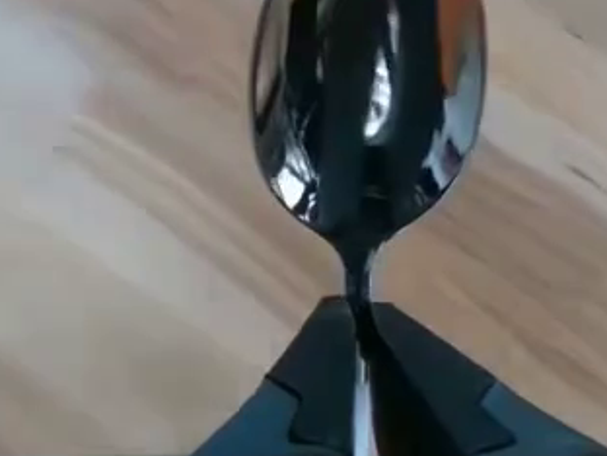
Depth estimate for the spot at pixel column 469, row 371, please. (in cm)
The spot at pixel column 469, row 371 sits about 7.7cm away.

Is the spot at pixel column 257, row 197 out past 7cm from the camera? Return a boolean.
True

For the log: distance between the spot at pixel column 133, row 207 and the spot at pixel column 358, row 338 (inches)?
~3.3in

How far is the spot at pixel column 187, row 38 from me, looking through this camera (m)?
0.151m or so.

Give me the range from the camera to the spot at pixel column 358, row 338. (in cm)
Close to 9.0cm.

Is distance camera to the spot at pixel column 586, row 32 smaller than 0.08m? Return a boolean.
False

